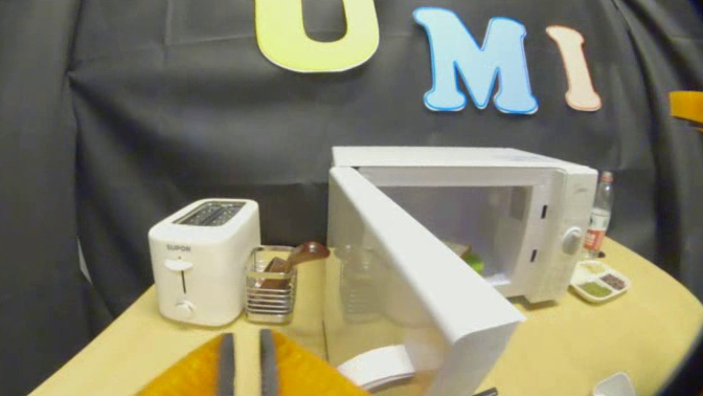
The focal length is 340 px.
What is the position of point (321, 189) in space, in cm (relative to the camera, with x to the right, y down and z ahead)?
(-7.1, -2.4, 80.7)

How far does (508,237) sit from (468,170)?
0.600ft

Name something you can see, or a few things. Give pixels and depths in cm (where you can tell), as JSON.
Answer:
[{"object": "bottle", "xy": [599, 214]}, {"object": "white toaster", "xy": [202, 261], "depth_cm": 43.6}, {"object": "food", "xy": [474, 260]}, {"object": "small sectioned dish", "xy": [599, 284]}, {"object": "wooden table", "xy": [562, 356]}, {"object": "white microwave", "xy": [551, 219]}]

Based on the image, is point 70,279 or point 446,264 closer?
point 446,264

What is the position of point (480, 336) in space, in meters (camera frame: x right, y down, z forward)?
(0.051, 0.055, 0.107)

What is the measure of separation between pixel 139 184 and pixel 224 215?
374mm

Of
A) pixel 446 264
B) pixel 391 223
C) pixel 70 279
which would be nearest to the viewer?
pixel 446 264

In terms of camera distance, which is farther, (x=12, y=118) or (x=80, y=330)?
(x=80, y=330)

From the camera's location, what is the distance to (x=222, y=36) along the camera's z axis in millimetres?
687

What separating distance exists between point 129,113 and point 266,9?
0.463 m

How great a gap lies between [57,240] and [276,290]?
1.892ft

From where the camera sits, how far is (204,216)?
0.539 meters

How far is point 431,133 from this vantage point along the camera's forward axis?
84.8cm

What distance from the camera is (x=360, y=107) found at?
31.42 inches

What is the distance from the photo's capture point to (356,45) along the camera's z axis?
0.753 metres

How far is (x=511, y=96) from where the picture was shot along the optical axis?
2.816ft

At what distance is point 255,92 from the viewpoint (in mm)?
732

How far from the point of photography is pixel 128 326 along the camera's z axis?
1.373 ft
